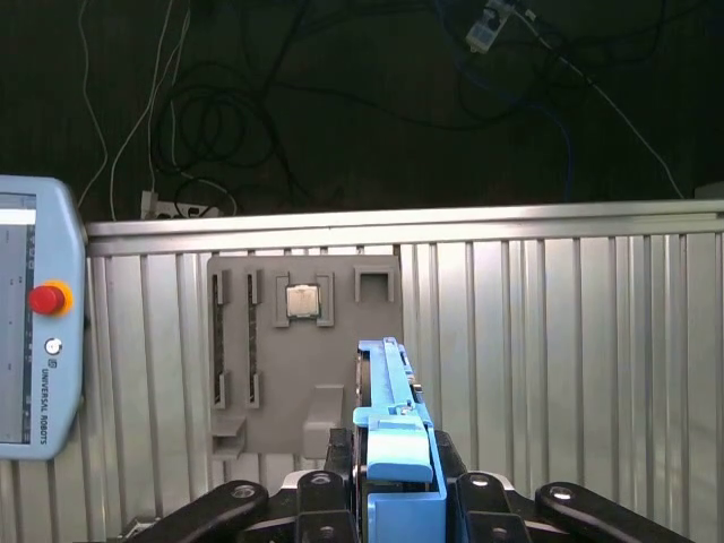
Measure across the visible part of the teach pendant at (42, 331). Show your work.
Real size: about 29.2 cm
Edge pixels: (42, 178), (42, 459)
Size in pixels = 459 - 178 = 281 px
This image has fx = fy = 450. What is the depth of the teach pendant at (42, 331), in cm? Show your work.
Distance from the camera = focal length * real size / size in pixels = 450 * 29.2 / 281 = 46.8 cm
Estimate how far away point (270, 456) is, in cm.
49.5
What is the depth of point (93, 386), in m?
0.49
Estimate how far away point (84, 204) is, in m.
1.31
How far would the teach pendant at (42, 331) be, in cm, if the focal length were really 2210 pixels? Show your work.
Distance from the camera = focal length * real size / size in pixels = 2210 * 29.2 / 281 = 229.7 cm
